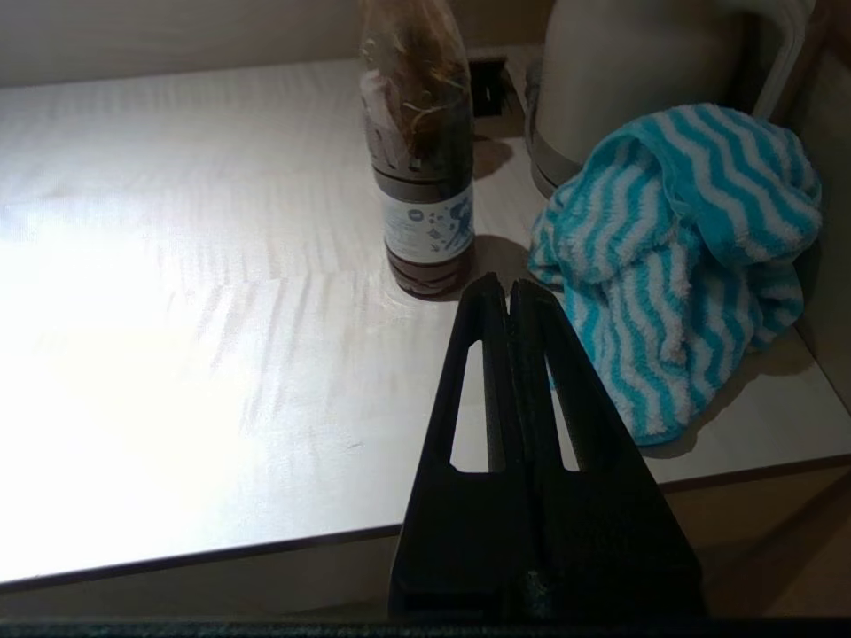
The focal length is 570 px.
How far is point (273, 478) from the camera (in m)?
0.35
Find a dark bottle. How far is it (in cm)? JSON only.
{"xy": [415, 78], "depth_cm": 30.9}
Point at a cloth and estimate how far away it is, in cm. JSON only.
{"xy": [671, 233], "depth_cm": 31.5}
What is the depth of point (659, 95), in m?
0.39
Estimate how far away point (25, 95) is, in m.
0.63
